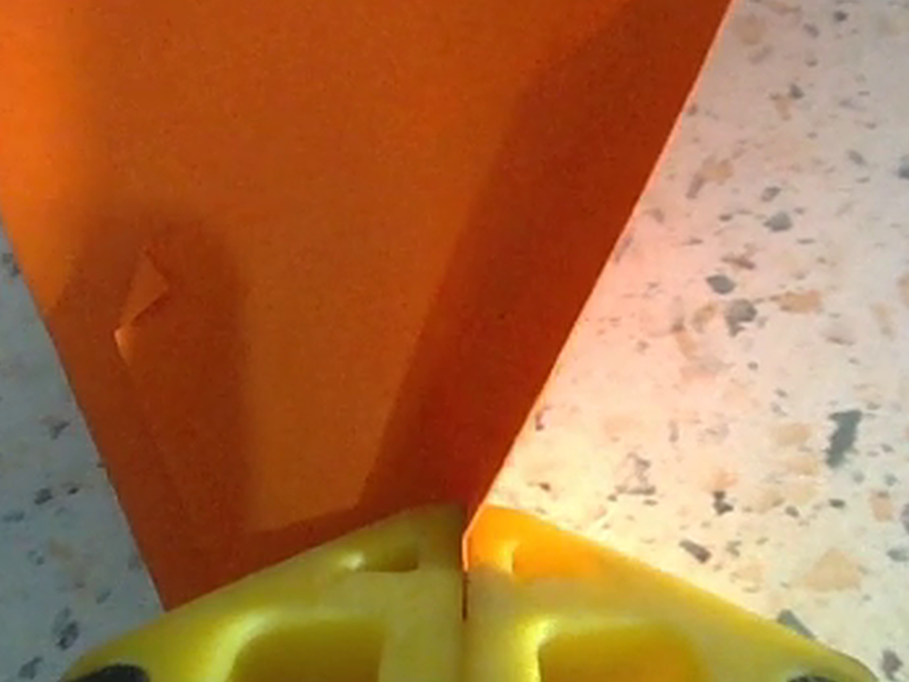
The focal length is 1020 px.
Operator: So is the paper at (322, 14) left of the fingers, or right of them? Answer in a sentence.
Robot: The lateral correction needed for the paper at (322, 14) is to the left.
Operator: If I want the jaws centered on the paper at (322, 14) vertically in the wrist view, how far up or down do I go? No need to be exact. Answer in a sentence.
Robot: On the wrist cam picture, the paper at (322, 14) is away from where the fingers aim, vertically, by 0.04 meters up.
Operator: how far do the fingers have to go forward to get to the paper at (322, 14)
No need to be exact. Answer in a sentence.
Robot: The approach-axis offset between the TCP and the paper at (322, 14) is 0.04 meters.
